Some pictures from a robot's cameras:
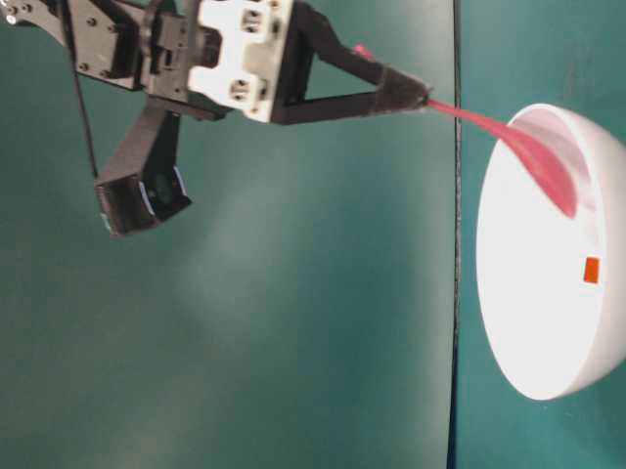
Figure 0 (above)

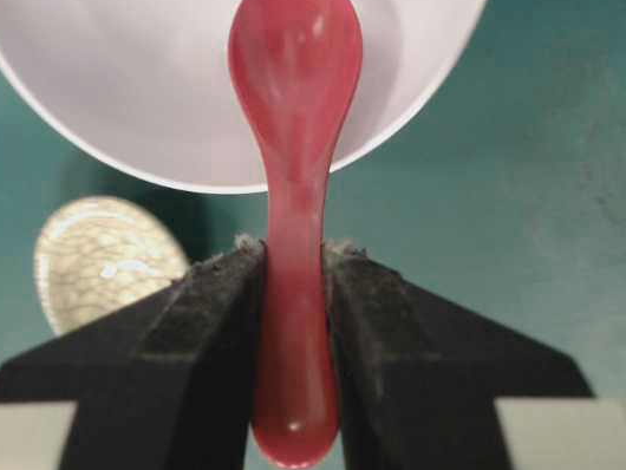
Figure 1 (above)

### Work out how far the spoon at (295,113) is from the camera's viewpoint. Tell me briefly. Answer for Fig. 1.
I'd estimate 168 millimetres.

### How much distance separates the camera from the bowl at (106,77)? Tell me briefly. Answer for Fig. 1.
The camera is 237 millimetres from the bowl at (106,77).

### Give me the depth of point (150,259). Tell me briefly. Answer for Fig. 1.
Close to 287 millimetres.

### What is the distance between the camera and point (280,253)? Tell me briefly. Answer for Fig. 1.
That's 158 millimetres.

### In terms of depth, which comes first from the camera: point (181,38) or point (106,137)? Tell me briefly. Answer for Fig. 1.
Should be point (106,137).

